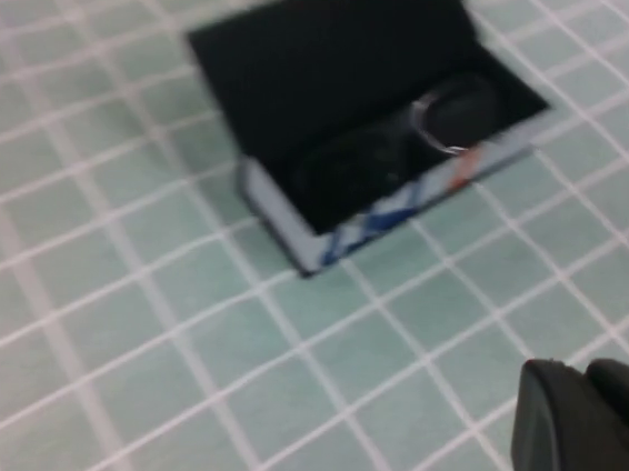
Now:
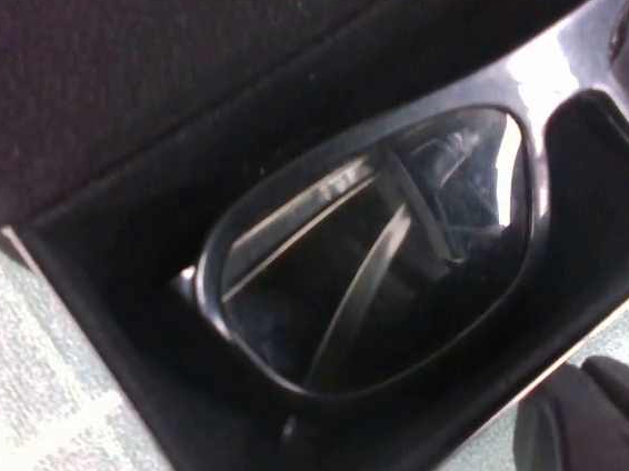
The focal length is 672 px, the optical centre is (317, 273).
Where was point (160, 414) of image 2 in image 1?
[283, 178]
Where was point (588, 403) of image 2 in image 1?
on the gripper
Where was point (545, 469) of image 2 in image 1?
on the gripper
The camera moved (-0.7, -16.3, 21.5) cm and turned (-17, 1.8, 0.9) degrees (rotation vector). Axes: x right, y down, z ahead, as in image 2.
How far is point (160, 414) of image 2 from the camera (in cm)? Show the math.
Match in image 1: (283, 178)
Lens distortion: small
Without the rotation = (283, 178) rotated by (17, -1.8, -0.9) degrees = (254, -41)
Shift in y = -41 - 414 = -455 px
Pixels from centre = -41 - 273 = -314 px
Depth = (focal length · move down - pixels from centre · move ahead) / shift = (672 · (-16.3) - (-314) · 21.5) / (-455) = (-10953.6 - (-6751)) / (-455) = -4202.6 / (-455) = 9.2 cm
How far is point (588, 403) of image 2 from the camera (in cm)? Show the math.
Match in image 1: it moves with the camera, so can't triangulate
Depth ≈ 9.2 cm
